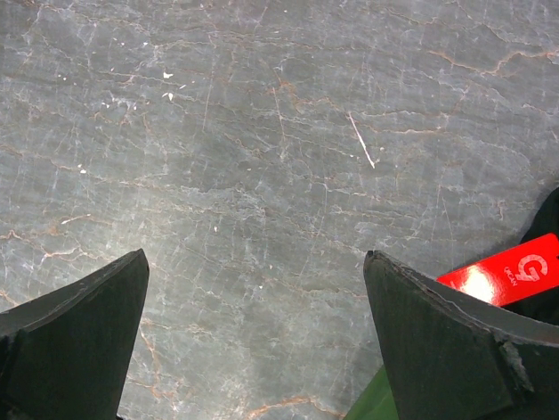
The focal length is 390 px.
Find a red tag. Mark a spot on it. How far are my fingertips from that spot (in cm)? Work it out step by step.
Where the fingertips would meet: at (254, 258), depth ≈ 15.0 cm
Red tag: at (531, 267), depth ≈ 38.7 cm
Forward = object depth - fingertip depth = 38.7 - 15.0 = 23.7 cm
Right of the fingertips ≈ 27.9 cm
Down from the fingertips ≈ 3.7 cm
Distance = √(forward² + right² + down²) = √(23.7² + 27.9² + 3.7²) = 36.8 cm
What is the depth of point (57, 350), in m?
0.083
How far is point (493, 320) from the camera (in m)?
0.080
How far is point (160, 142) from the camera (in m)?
0.430
